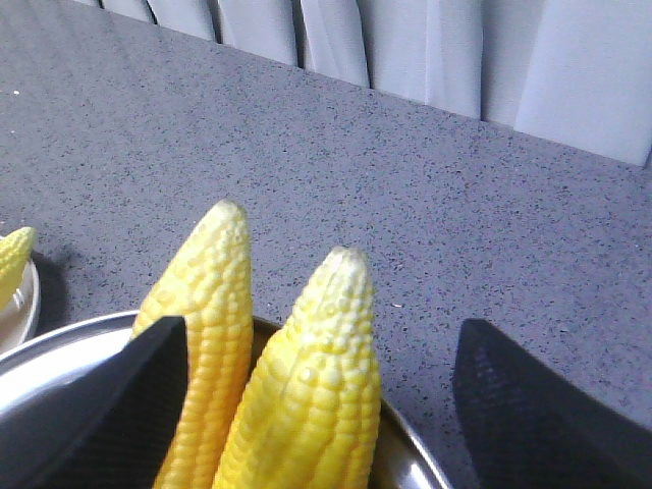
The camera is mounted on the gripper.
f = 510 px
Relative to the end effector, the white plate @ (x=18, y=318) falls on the left.
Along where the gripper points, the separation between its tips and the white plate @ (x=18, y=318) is 22 centimeters.
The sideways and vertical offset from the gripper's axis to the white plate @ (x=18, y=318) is 22 centimeters left and 12 centimeters down.
